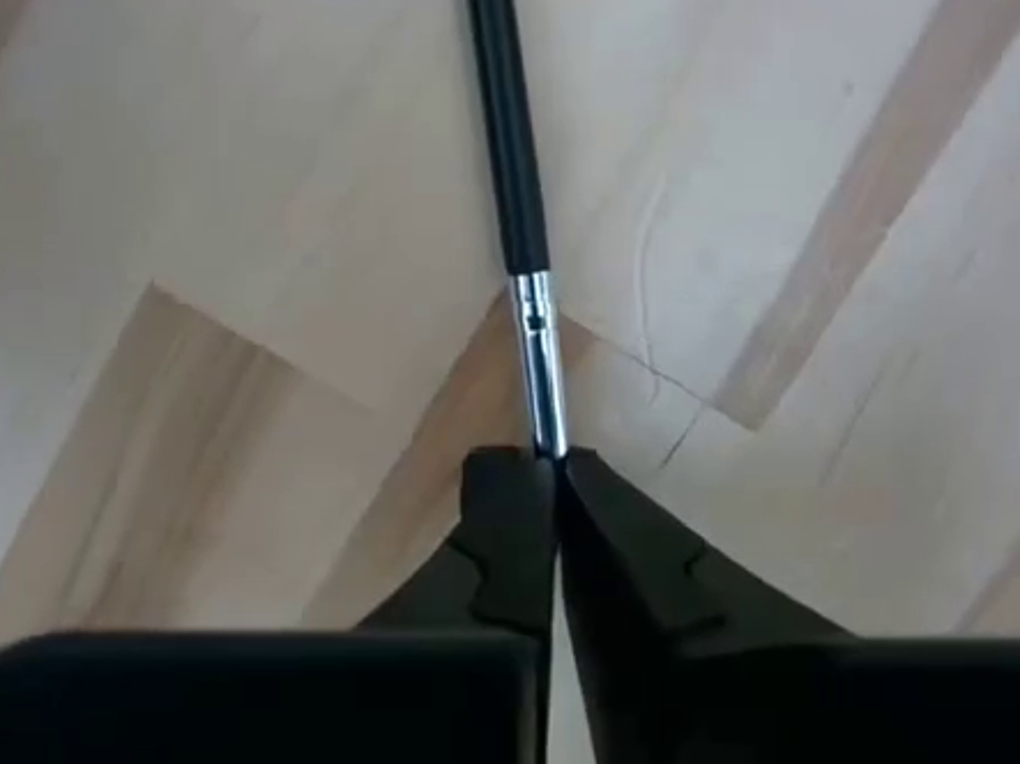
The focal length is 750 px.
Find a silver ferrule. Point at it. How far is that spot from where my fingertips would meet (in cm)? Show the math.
Where the fingertips would meet: at (557, 480), depth ~ 10.9 cm
Silver ferrule: at (535, 304), depth ~ 9.1 cm
Ahead = object depth - fingertip depth = 9.1 - 10.9 = -1.8 cm
Right of the fingertips ~ -0.4 cm
Down from the fingertips ~ -2.4 cm
Distance = sqrt(ahead**2 + right**2 + down**2) = sqrt((-1.8)**2 + (-0.4)**2 + (-2.4)**2) = 3.0 cm
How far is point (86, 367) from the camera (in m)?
0.093
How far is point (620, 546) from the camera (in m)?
0.074
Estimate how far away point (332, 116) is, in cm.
8.8
